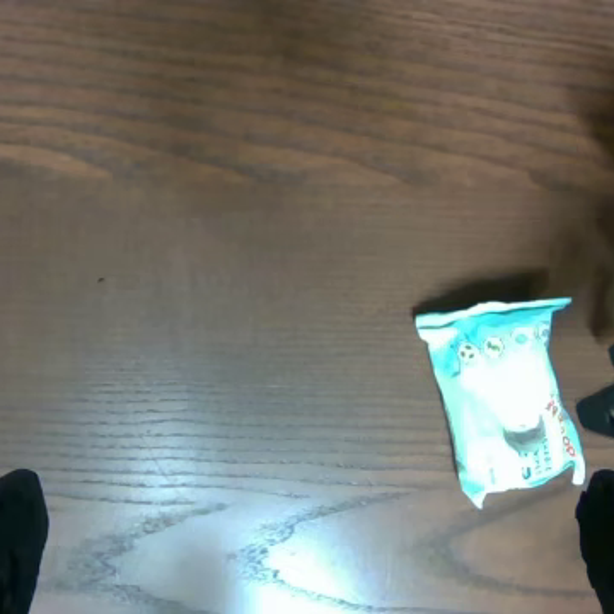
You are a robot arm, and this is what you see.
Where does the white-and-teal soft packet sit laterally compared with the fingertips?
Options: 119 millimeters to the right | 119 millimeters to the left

119 millimeters to the right

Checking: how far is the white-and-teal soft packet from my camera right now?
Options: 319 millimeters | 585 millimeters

319 millimeters

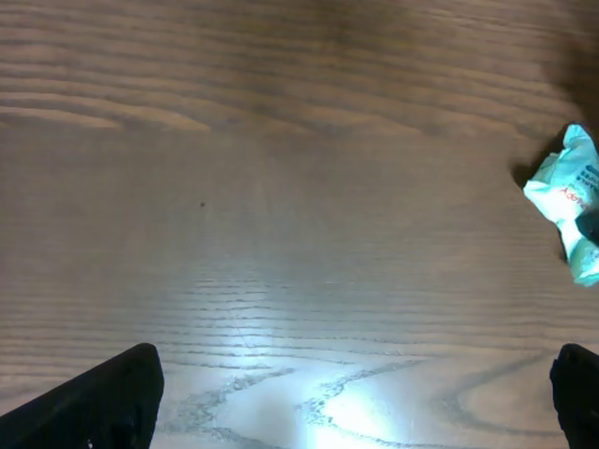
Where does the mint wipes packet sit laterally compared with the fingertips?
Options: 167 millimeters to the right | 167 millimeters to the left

167 millimeters to the right

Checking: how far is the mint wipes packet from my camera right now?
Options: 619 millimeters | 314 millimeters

314 millimeters

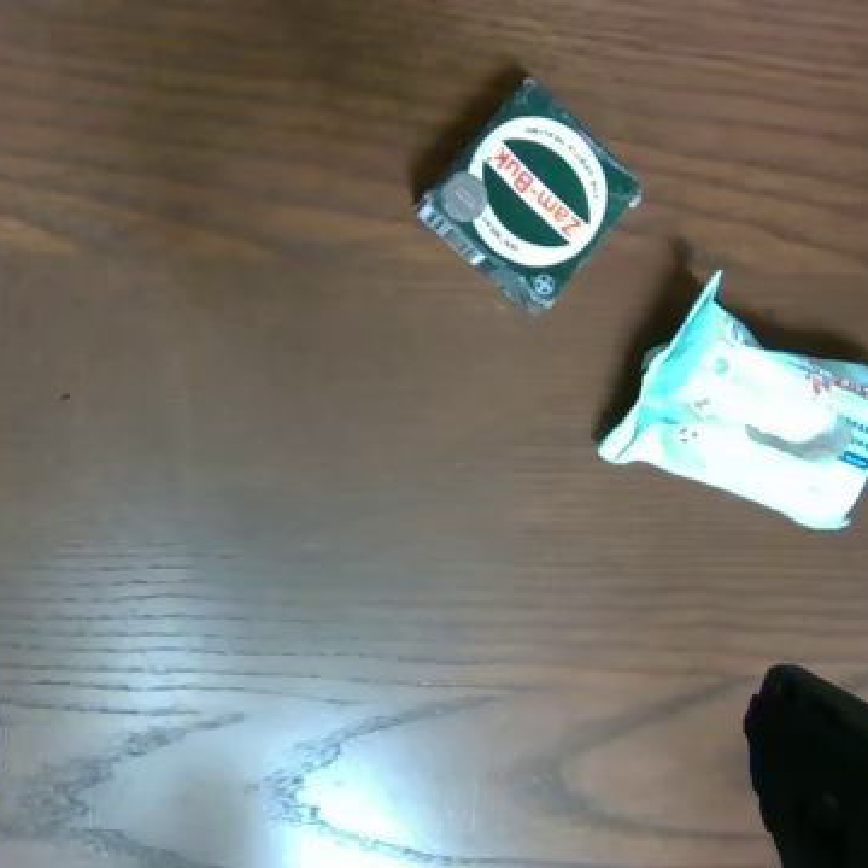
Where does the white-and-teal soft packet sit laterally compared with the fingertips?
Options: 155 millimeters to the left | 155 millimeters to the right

155 millimeters to the right

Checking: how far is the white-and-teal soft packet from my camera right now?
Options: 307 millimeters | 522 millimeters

307 millimeters

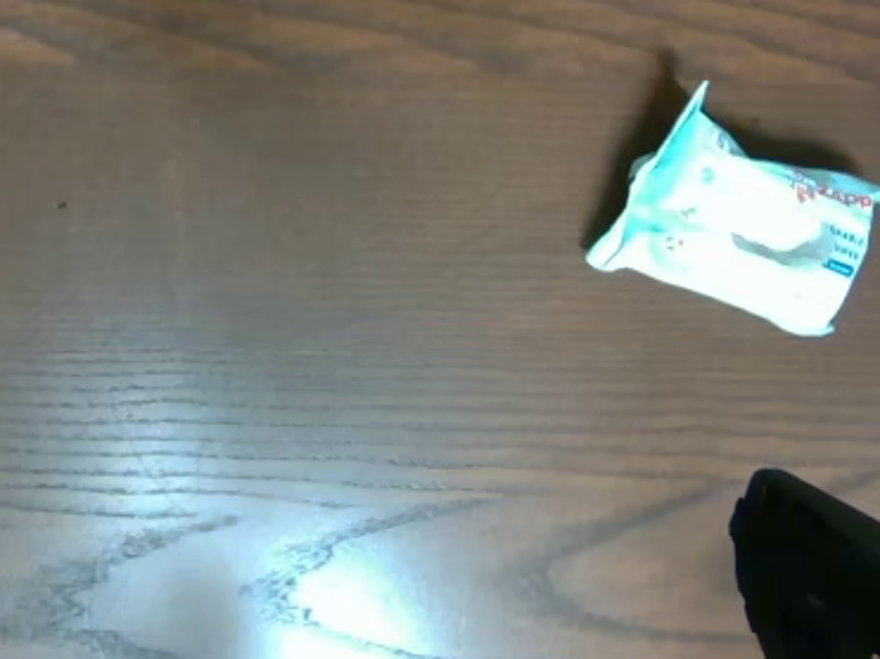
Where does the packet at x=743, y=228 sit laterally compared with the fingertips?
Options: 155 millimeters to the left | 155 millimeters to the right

155 millimeters to the right

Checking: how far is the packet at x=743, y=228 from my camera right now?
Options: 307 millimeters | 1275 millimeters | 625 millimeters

307 millimeters

